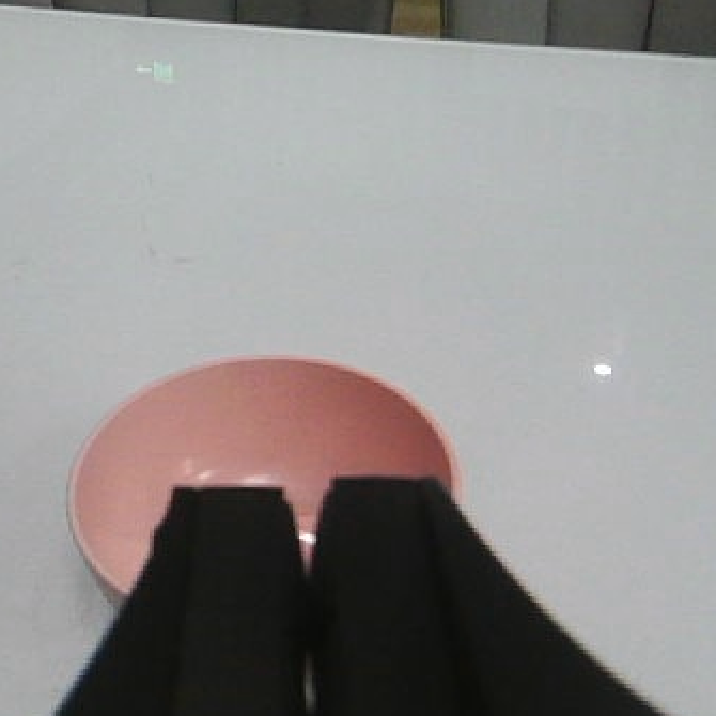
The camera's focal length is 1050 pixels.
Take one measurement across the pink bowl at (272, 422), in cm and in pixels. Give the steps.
True size ~ 13.4 cm
Edges: (68, 501), (431, 419)
Size in the image = sqrt((431 - 68)**2 + (501 - 419)**2) = 372 px
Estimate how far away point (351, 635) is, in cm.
8.6
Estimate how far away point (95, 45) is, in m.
0.902
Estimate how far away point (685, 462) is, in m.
0.450
